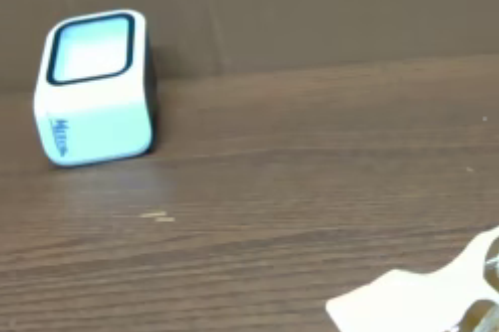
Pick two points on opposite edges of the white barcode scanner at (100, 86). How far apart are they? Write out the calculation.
Physical span ≈ 9.7 cm
Opposite edges: (34, 98), (153, 78)
Span in pixels = sqrt((153 - 34)^2 + (98 - 78)^2) = 121 px
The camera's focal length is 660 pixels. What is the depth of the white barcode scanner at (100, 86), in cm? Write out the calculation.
Distance = focal length * physical span / span in pixels = 660 * 9.7 / 121 = 52.9 cm
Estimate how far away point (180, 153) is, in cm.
53.4
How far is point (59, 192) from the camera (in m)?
0.506
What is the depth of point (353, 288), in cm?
36.4
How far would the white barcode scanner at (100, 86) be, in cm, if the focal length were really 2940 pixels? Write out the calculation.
Distance = focal length * physical span / span in pixels = 2940 * 9.7 / 121 = 235.7 cm
